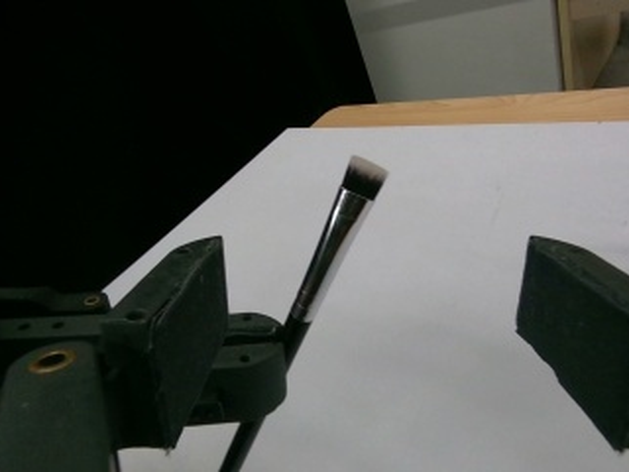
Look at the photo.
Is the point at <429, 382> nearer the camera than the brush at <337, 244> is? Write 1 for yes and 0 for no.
0

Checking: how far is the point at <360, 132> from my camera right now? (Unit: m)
0.523 metres or so.

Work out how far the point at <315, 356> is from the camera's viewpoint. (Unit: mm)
It's roughly 288 millimetres from the lens.

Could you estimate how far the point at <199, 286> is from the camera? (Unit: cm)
It's about 8.4 centimetres away.

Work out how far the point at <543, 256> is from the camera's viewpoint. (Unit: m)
It's about 0.086 metres away.

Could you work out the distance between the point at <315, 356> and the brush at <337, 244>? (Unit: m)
roughly 0.192 metres

